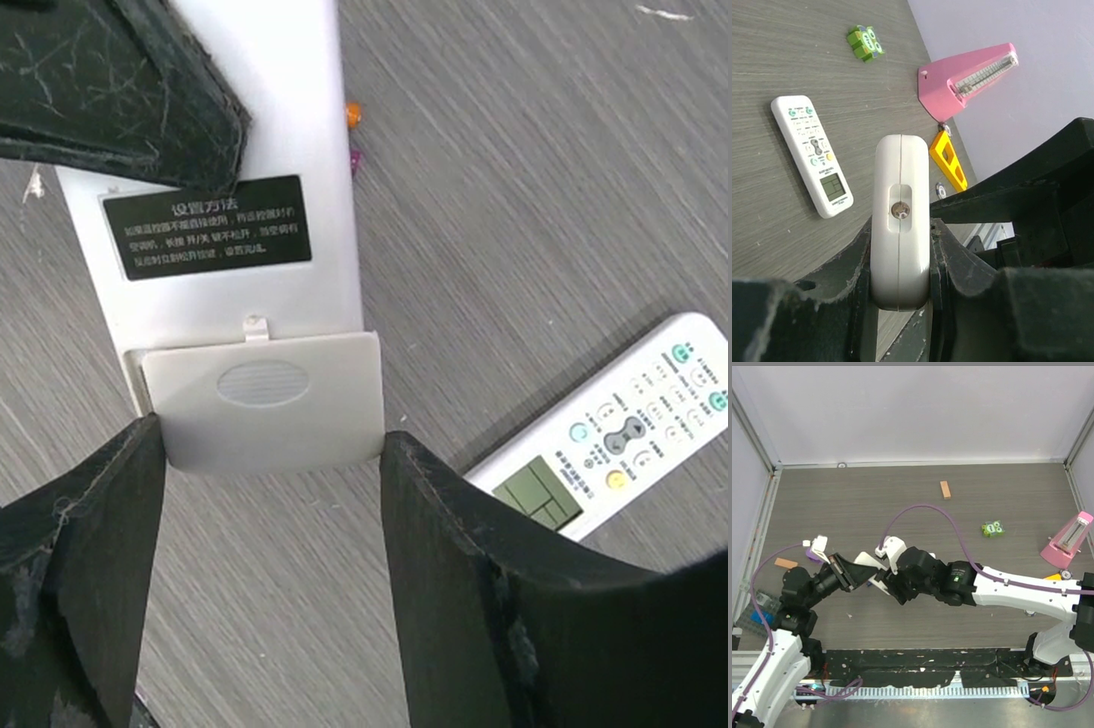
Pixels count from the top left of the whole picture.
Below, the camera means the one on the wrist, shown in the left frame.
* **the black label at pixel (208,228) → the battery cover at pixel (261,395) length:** 40 millimeters
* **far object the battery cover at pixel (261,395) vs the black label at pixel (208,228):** the battery cover
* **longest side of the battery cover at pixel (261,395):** 49 millimeters
